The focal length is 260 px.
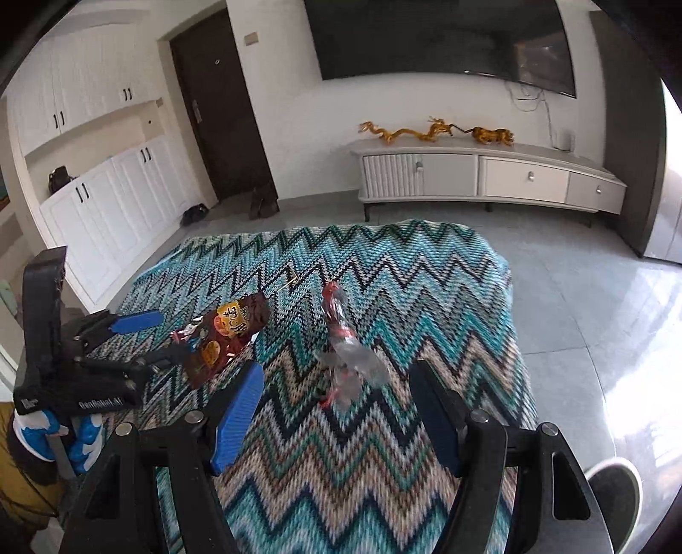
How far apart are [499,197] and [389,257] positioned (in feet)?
4.13

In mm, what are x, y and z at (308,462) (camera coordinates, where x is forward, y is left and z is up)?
(161, 20, -119)

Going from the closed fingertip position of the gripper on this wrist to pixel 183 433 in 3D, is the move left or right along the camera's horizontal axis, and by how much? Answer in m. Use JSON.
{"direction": "left", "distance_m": 0.050}

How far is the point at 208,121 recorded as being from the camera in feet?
6.01

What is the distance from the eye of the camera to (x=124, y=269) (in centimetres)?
152.5

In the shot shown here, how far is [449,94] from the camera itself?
3.337 ft

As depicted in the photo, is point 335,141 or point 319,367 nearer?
point 319,367

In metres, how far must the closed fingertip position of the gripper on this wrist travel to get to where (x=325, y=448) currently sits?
0.08

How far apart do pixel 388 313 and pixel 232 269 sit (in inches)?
9.75

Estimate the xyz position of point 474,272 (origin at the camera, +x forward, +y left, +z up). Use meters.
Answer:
(0.273, -0.159, 0.029)

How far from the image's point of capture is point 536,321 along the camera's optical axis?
2.360 ft

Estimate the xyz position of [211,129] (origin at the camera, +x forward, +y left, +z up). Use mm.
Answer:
(1884, 1177, 1572)

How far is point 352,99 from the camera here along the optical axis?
1.15 metres

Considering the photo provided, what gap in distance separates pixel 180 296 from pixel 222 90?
92.12 inches

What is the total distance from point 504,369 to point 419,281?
0.14 meters

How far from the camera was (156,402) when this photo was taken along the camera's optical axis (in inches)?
8.52

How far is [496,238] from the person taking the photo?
1.11 meters

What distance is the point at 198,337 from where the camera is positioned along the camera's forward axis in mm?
266

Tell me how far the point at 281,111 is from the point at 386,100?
0.62 m

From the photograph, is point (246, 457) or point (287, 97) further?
point (287, 97)

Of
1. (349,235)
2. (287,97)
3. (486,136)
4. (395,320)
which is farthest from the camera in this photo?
(287,97)

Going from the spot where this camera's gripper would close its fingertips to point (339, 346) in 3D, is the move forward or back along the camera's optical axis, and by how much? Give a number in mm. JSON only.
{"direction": "forward", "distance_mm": 78}

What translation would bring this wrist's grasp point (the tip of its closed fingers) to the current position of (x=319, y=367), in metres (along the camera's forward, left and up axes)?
(0.096, 0.016, -0.025)

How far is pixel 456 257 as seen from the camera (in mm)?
298

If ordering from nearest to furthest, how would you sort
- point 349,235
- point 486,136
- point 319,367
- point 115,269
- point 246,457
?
point 246,457 → point 319,367 → point 349,235 → point 486,136 → point 115,269

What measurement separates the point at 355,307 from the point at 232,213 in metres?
2.08

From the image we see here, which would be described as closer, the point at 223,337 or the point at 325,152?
the point at 223,337
